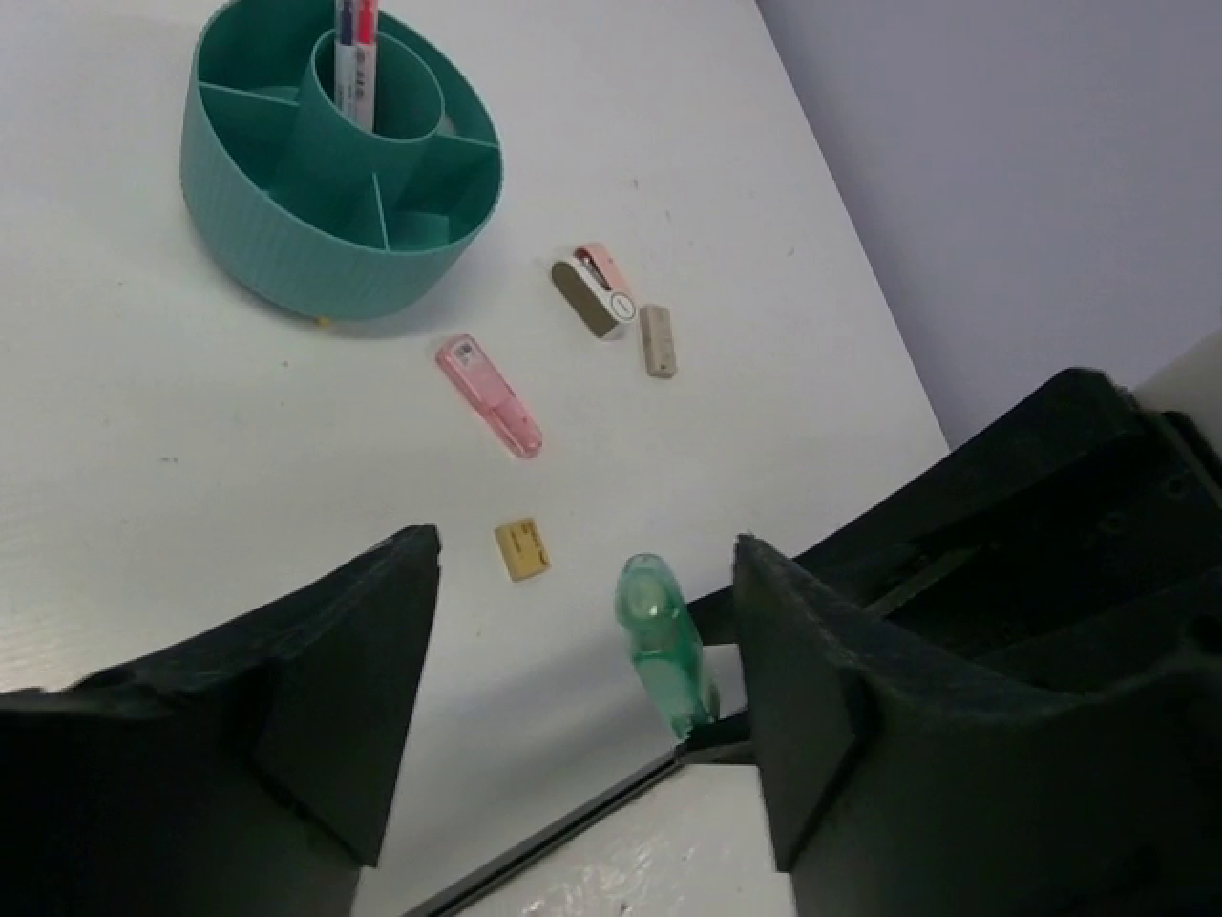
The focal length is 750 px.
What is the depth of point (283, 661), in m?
0.08
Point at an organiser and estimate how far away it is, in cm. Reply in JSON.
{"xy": [302, 180], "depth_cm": 36.5}
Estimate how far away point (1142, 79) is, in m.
0.60
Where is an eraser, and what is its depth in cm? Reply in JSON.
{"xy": [520, 539], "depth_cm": 43.4}
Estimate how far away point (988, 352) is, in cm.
73.7
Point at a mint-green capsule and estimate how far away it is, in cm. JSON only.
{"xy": [652, 610], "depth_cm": 15.8}
